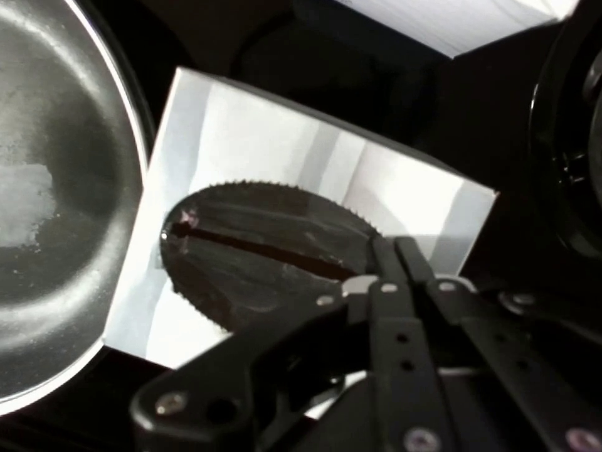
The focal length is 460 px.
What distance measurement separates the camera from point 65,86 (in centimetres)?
27.6

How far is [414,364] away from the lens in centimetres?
9.1

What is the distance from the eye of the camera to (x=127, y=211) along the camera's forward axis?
0.950 ft

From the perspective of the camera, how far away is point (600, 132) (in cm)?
26.7

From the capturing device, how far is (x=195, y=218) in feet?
0.554

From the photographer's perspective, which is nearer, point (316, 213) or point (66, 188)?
point (316, 213)

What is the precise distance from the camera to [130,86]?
214mm

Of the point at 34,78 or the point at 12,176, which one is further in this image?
the point at 34,78

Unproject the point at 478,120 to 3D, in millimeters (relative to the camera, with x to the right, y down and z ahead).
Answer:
(107, -64, 276)

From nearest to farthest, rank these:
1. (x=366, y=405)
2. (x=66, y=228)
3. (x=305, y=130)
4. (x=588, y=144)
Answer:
(x=366, y=405), (x=305, y=130), (x=588, y=144), (x=66, y=228)

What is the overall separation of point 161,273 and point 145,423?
101 mm

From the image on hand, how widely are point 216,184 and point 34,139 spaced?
7.09 inches

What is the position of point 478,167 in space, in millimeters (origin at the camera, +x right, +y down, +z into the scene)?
(110, -36, 284)

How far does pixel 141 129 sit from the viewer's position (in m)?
0.216

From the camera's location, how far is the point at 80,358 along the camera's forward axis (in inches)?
9.70

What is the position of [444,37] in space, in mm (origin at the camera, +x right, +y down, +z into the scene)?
(73, -96, 233)

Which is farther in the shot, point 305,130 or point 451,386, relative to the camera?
point 305,130

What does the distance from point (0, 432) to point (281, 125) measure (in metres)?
0.338

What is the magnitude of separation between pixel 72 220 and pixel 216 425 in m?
0.247

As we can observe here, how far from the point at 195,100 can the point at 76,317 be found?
19.0 centimetres

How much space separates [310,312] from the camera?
0.116 m

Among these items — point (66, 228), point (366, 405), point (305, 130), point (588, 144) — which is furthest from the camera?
point (66, 228)

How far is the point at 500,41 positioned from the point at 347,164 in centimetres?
16.8
